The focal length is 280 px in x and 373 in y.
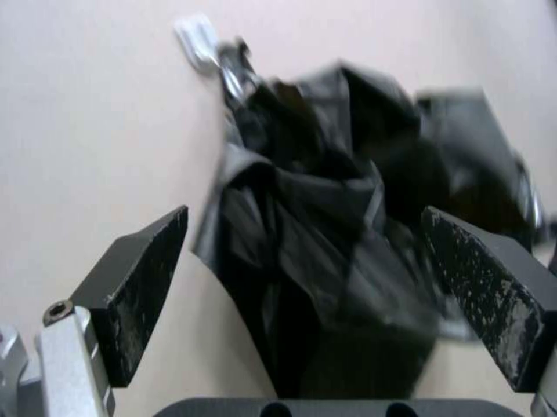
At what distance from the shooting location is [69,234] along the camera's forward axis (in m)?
0.249

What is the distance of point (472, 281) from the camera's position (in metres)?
0.095

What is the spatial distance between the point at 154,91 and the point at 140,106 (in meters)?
0.019

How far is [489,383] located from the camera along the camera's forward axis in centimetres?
44.7

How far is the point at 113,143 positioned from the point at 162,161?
0.046m

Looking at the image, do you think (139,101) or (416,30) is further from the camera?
(416,30)

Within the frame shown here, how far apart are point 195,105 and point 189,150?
1.66 inches

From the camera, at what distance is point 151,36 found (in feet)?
1.014

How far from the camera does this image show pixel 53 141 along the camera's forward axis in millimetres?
256

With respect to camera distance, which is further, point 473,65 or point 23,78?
point 473,65

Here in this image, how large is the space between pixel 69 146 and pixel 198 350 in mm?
187

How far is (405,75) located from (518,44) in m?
0.419

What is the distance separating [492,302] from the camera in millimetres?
86

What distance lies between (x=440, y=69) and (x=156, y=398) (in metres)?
0.585

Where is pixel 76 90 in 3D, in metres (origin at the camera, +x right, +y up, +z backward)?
(-0.195, 0.088, -0.270)

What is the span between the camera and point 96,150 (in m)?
0.269

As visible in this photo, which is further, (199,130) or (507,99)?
(507,99)

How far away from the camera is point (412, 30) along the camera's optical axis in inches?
19.75

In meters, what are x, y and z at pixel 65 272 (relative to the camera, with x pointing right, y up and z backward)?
(-0.184, -0.039, -0.244)

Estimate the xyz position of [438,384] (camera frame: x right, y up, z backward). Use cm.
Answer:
(22.8, -18.6, -40.4)

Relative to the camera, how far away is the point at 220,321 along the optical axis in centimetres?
29.0
